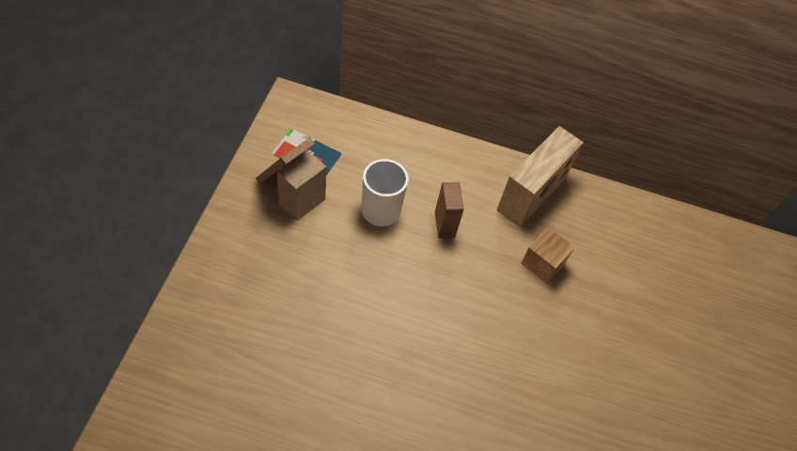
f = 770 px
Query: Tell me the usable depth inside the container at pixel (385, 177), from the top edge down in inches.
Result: 2.9
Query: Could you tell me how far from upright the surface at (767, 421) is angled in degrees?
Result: 90
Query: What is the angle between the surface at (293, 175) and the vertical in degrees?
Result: 90
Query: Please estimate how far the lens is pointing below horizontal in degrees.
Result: 58
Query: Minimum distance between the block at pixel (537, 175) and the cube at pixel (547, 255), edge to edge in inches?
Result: 1.4
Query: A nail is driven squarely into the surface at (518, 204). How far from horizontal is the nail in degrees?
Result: 0
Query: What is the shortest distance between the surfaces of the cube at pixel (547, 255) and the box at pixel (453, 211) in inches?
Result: 3.8
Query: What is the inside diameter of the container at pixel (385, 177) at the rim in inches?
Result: 2.1
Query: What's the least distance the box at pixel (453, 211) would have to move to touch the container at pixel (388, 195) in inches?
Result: 1.8
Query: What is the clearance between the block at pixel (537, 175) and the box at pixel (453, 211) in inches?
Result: 2.6
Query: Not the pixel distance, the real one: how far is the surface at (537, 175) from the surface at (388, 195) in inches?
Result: 7.9
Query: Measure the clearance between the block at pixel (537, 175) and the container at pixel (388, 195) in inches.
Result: 5.3
